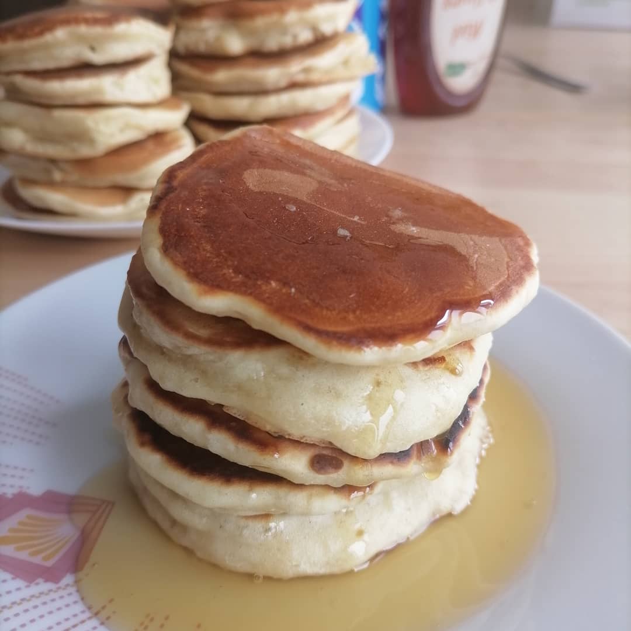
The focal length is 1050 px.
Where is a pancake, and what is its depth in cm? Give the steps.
Location: (333, 250)
Endpoints: (150, 209), (531, 297)
Span in pixels = √((531 − 150)² + (297 − 209)²) = 391 px
True span ≈ 10.0 cm
Distance = focal length × true span / span in pixels = 1050 × 10.0 / 391 = 26.9 cm
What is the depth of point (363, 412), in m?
0.257
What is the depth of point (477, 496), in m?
0.307
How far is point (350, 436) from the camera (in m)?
0.257
